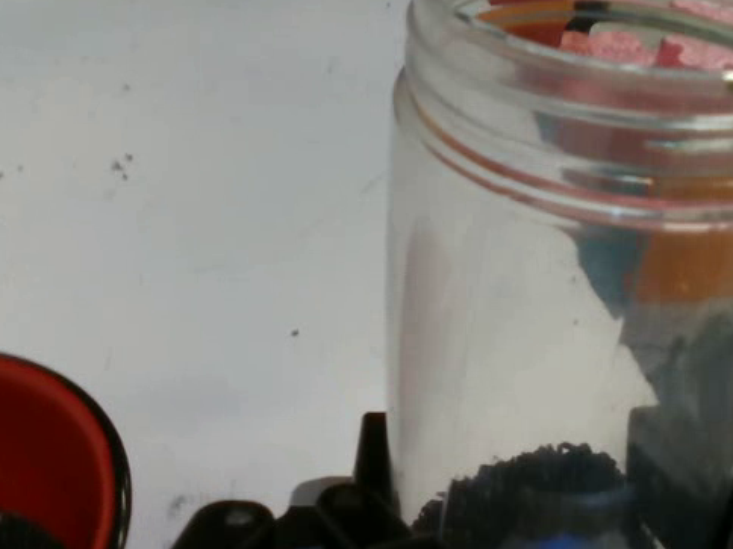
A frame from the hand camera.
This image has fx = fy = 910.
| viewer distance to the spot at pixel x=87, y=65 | 57.9 cm |
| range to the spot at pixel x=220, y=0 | 65.2 cm |
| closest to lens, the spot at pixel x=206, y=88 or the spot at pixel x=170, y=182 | the spot at pixel x=170, y=182 |
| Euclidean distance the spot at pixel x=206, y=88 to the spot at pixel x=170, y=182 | 10.1 cm |
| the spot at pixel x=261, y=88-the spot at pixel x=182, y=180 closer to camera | the spot at pixel x=182, y=180 |
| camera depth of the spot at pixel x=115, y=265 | 42.7 cm |
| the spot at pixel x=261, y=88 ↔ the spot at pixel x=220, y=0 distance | 12.8 cm |
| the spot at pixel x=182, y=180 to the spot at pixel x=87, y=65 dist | 14.8 cm |
